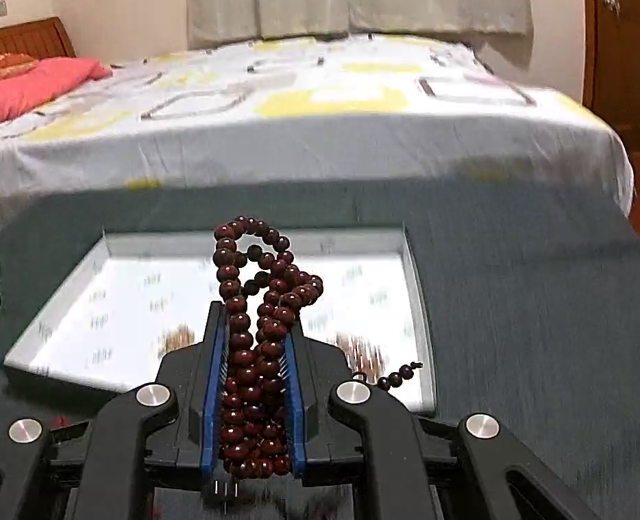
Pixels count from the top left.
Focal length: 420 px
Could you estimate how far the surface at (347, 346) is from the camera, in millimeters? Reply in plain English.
In camera coordinates, the surface at (347, 346) has a depth of 302 millimeters.
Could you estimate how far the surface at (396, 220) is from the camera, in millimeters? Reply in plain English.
In camera coordinates, the surface at (396, 220) has a depth of 507 millimeters.
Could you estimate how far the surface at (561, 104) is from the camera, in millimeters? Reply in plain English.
In camera coordinates, the surface at (561, 104) has a depth of 651 millimeters.
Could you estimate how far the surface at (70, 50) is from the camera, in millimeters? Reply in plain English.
In camera coordinates, the surface at (70, 50) has a depth of 1871 millimeters.
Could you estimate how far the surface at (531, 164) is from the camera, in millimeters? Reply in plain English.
In camera coordinates, the surface at (531, 164) has a depth of 586 millimeters.
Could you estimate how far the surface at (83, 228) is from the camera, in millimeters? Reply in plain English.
In camera coordinates, the surface at (83, 228) has a depth of 526 millimeters.
